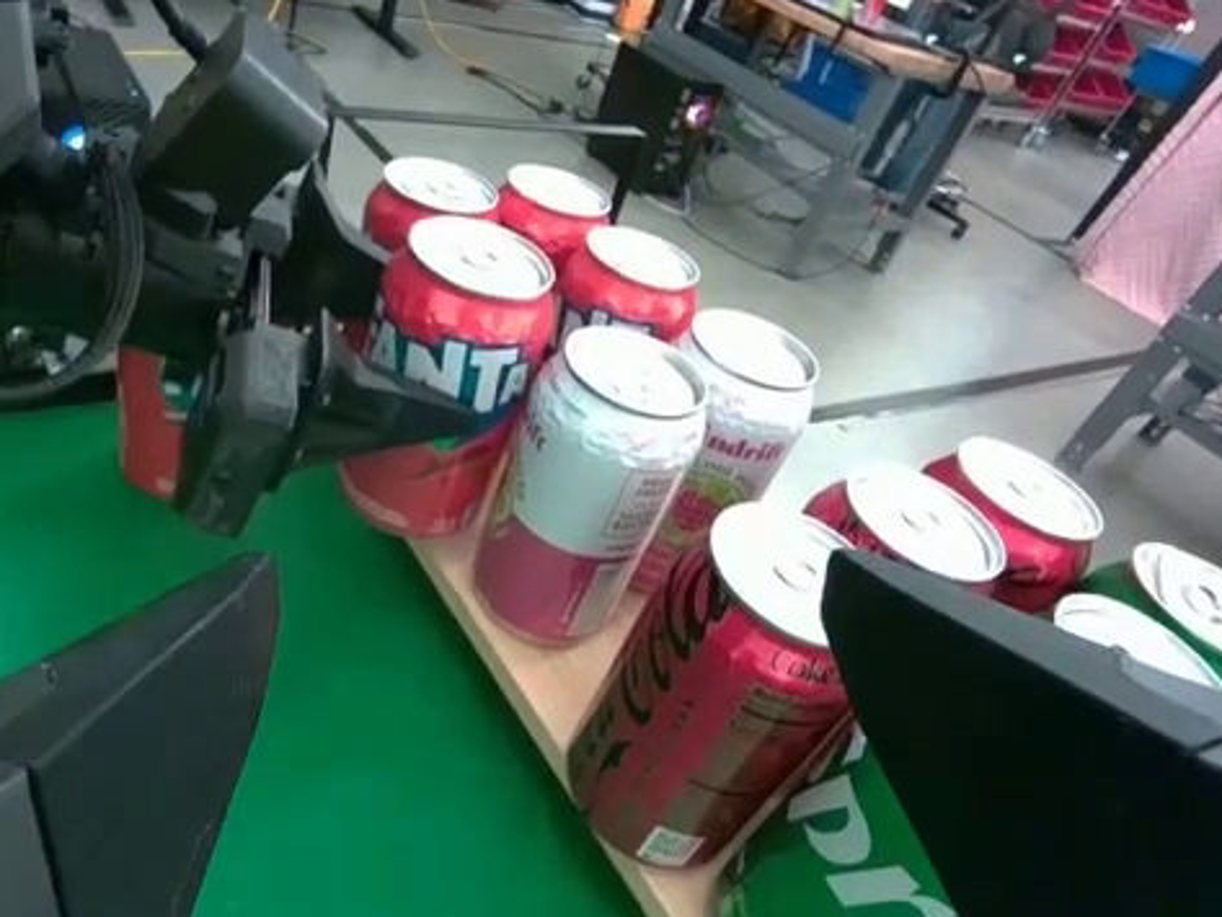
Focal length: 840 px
1. If you rotated this photo by 180 degrees, would the red cola can at column 905, row 520 be the higher of the two, compared with the red Coca-Cola can at column 716, row 711?
no
2. Suppose the red Coca-Cola can at column 716, row 711 and the red cola can at column 905, row 520 switched positions. On which side of the red Coca-Cola can at column 716, row 711 would the red cola can at column 905, row 520 then be, left or right?
left
3. Which side of the red cola can at column 905, row 520, right or left from the camera's view, can a gripper come in from sideways with no risk of bumping the red Coca-Cola can at column 716, row 711?
right
